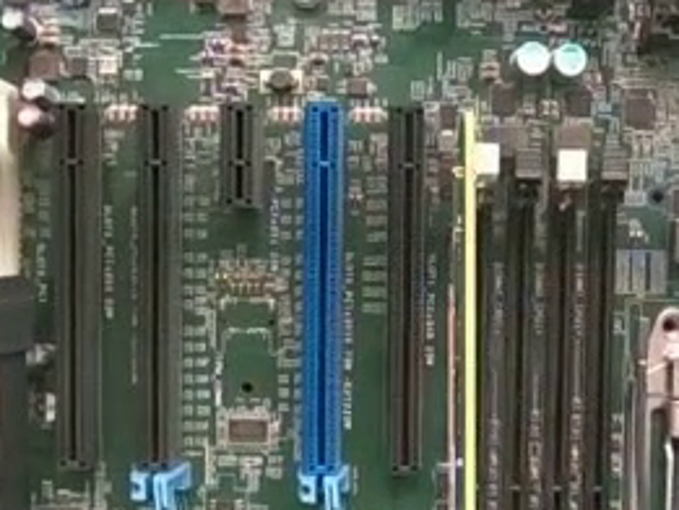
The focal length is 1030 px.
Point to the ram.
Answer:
[472,362]

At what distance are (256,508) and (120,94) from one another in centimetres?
11.0

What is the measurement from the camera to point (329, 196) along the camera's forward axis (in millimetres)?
257

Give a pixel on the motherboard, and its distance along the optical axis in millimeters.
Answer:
(256,467), 261 millimeters

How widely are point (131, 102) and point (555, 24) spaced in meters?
0.108

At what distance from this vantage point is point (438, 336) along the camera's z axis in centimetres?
25.8

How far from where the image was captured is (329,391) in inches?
10.00

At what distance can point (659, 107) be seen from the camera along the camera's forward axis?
25.6 cm

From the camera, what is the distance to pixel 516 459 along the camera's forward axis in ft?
0.833

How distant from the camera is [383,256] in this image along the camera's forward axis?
0.260 meters

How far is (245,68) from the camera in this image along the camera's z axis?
26.3 cm

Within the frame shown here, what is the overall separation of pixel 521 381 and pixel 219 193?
0.089 m

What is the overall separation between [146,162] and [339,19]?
6.0 centimetres

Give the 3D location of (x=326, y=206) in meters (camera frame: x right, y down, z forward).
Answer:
(-0.003, -0.012, 0.257)

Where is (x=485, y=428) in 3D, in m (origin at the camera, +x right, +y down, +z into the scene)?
(0.037, 0.044, 0.255)

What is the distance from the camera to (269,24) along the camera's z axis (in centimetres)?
26.3
